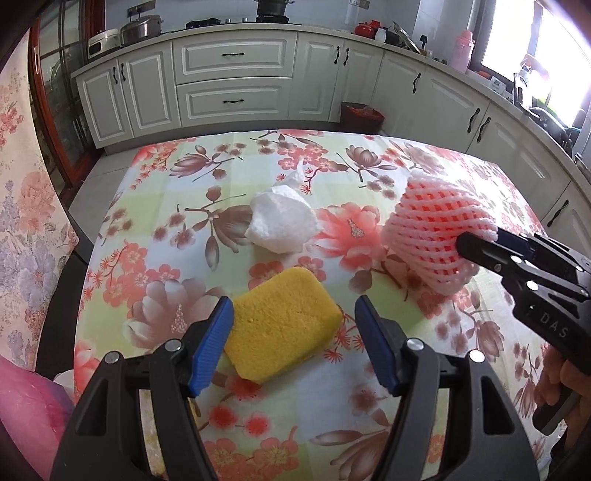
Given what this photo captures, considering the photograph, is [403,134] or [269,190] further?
[403,134]

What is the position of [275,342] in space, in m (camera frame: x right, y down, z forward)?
(-0.010, 0.052, 0.112)

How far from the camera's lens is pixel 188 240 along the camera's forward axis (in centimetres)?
17.8

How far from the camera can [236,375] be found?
0.406ft

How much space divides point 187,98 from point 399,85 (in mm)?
1305

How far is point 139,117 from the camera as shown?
1088 millimetres

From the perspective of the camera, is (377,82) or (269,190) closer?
(269,190)

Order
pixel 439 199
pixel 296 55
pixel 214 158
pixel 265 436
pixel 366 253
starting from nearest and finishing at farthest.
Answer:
pixel 265 436
pixel 439 199
pixel 366 253
pixel 214 158
pixel 296 55

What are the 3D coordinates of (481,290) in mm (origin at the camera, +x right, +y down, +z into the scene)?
(196, 49, 175)

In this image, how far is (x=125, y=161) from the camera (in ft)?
3.92

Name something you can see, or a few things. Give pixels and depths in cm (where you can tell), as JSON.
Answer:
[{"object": "crumpled white tissue", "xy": [281, 220], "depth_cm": 14.7}, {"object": "yellow sponge", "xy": [283, 324], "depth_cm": 11.8}, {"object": "pink plastic bag", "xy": [26, 418]}]

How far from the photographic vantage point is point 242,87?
1141 millimetres

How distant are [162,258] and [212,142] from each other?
0.18 metres

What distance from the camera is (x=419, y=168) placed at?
0.940 feet

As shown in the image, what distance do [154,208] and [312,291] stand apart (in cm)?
17.3

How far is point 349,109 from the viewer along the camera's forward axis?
1224 mm

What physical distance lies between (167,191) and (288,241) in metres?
0.15

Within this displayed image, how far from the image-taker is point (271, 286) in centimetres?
12.8
